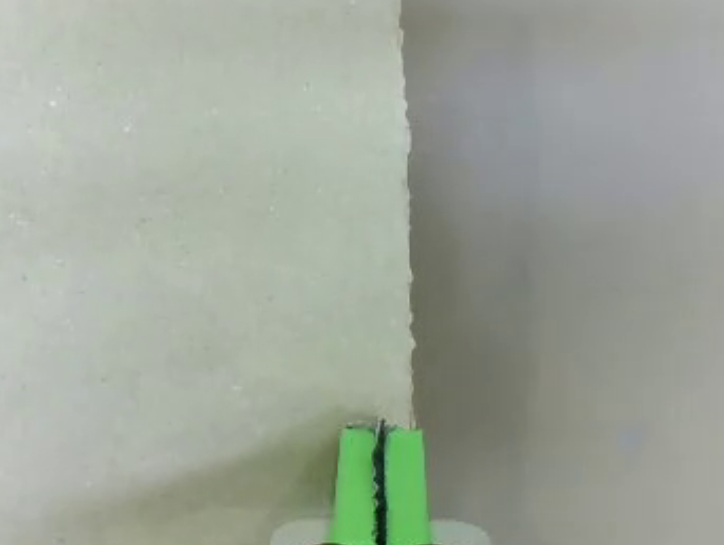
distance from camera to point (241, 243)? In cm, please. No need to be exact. Maybe 14 cm.
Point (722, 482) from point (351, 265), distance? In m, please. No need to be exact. ~0.15 m
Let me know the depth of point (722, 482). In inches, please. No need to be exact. It's about 9 in away.
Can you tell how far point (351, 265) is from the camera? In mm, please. Point (351, 265) sits about 146 mm away.
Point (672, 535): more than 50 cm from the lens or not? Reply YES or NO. NO
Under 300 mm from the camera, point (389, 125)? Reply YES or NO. YES
